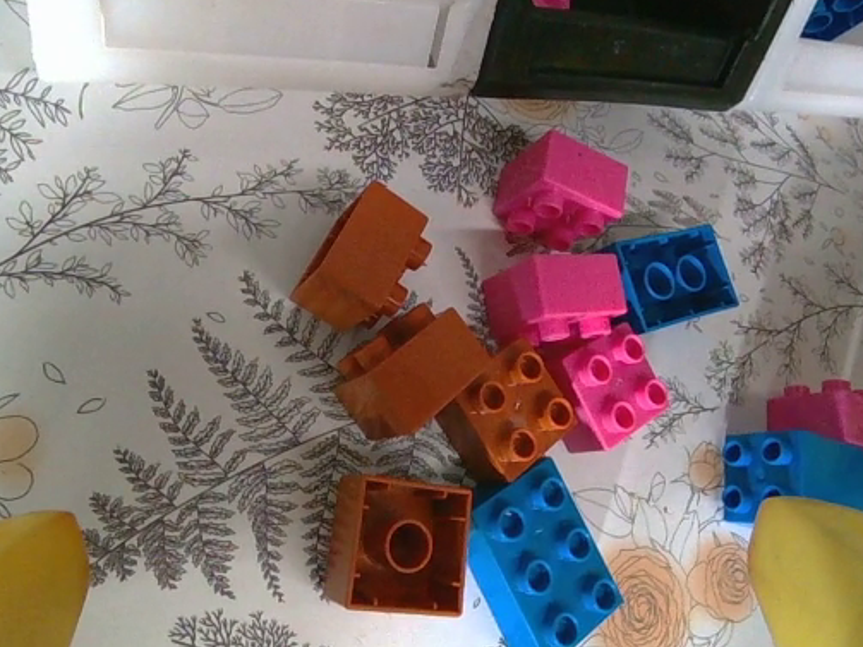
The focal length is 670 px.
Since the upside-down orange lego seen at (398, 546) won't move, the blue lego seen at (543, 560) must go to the left in the image to meet it.
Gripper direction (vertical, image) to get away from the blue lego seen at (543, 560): up.
